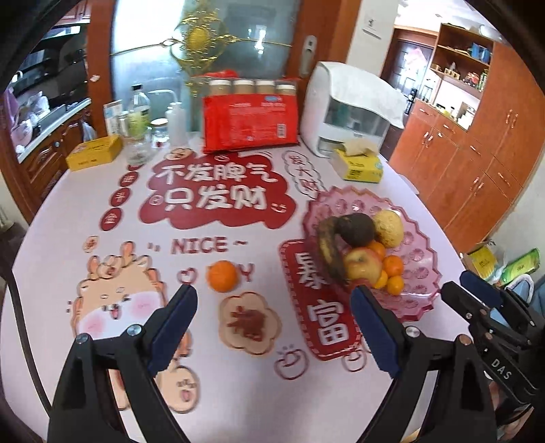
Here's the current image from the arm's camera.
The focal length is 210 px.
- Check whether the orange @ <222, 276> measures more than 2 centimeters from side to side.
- Yes.
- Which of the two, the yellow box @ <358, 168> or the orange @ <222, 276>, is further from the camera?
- The yellow box.
